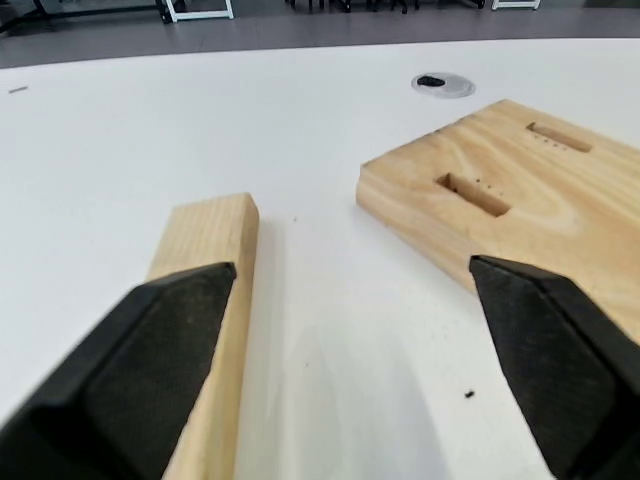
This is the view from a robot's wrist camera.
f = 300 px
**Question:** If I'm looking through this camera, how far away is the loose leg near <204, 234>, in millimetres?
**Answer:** ~142 millimetres.

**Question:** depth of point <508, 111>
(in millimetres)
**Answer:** ~220 millimetres.

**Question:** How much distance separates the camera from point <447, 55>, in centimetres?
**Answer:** ~36.4 centimetres.

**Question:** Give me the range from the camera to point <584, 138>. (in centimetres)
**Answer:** ~19.7 centimetres.

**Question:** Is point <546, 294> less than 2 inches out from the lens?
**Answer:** No.

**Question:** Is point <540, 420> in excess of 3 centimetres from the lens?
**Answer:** Yes.

